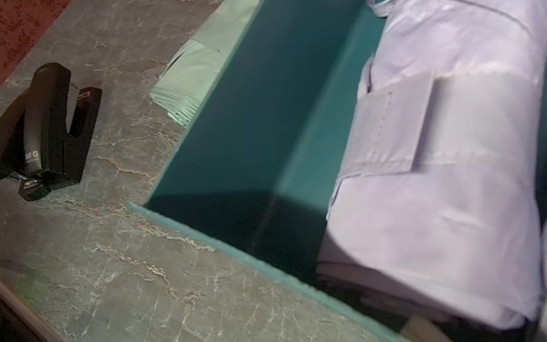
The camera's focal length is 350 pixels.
### Which is farther away in this picture, the point at [40, 240] or the point at [262, 77]?
[A] the point at [40, 240]
[B] the point at [262, 77]
A

### The point at [37, 273] closer than 40 cm to the lens?
[A] Yes
[B] No
A

### Relative to the camera, is the point at [103, 222] nearer than the point at [477, 113]?
[A] Yes
[B] No
B

